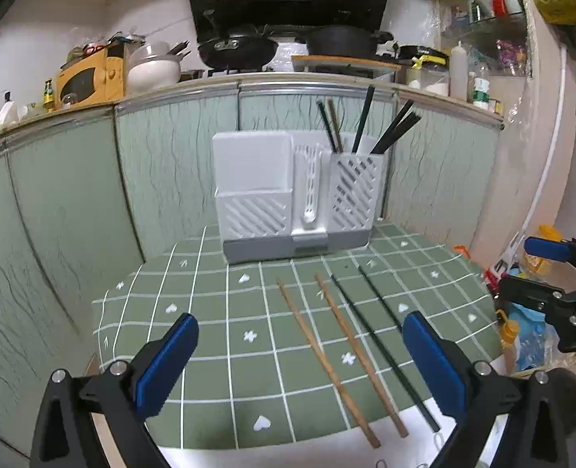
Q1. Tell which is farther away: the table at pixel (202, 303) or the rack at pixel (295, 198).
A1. the rack

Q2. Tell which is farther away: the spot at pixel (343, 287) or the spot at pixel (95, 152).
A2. the spot at pixel (95, 152)

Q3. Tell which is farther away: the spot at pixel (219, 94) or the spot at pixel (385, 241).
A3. the spot at pixel (219, 94)

